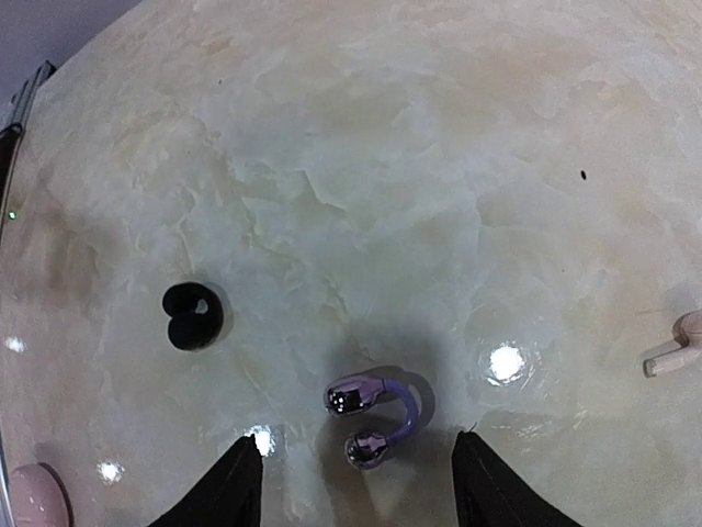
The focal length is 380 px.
Report the depth value at the point at (219, 336). (in cm) Answer: The point at (219, 336) sits about 13.4 cm away.
Report the depth value at the point at (355, 121). (in cm) Answer: The point at (355, 121) sits about 14.8 cm away.
Report the depth value at the point at (319, 170). (in cm) Answer: The point at (319, 170) sits about 14.5 cm away.
Report the depth value at the point at (125, 287). (in cm) Answer: The point at (125, 287) sits about 15.4 cm away.
Report the depth value at the point at (524, 83). (in cm) Answer: The point at (524, 83) sits about 13.4 cm away.
Report the depth value at the point at (201, 175). (in cm) Answer: The point at (201, 175) sits about 16.1 cm away.
How far is the point at (125, 287) from the point at (201, 175), in cm? Answer: 6.4 cm
